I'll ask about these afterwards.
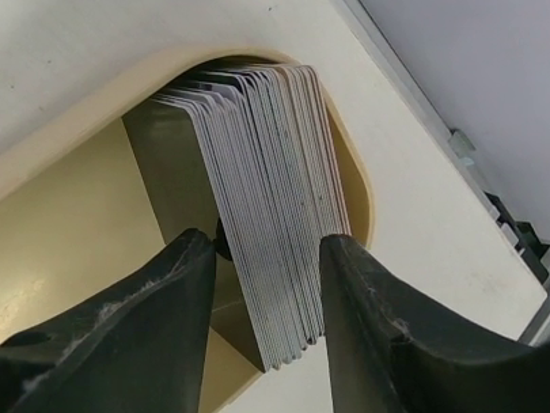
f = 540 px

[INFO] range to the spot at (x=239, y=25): 0.192m
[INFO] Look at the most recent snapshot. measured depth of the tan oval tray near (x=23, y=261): 0.177m
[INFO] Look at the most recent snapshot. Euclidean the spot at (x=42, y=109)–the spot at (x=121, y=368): 0.129m
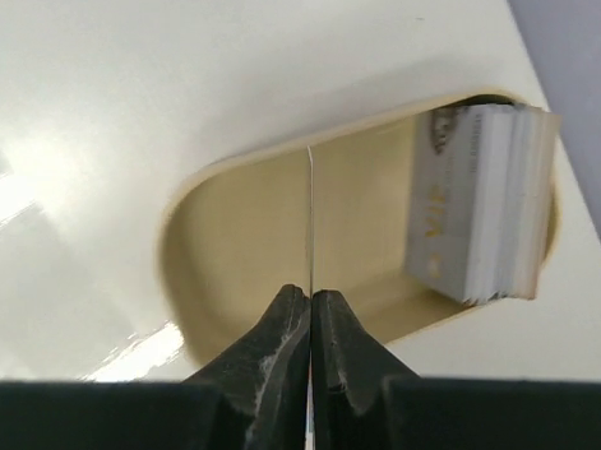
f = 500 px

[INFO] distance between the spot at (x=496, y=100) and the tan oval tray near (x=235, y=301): 0.157m
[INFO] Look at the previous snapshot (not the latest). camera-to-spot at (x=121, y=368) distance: 0.063m
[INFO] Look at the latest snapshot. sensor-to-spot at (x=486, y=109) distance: 0.212m
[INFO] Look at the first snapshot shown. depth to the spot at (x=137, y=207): 0.190m
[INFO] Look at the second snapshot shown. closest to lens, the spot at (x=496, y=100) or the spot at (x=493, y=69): The spot at (x=496, y=100)
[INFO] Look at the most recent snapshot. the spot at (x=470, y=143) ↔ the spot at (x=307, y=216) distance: 0.086m
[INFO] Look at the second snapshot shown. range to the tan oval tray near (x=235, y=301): 0.254m
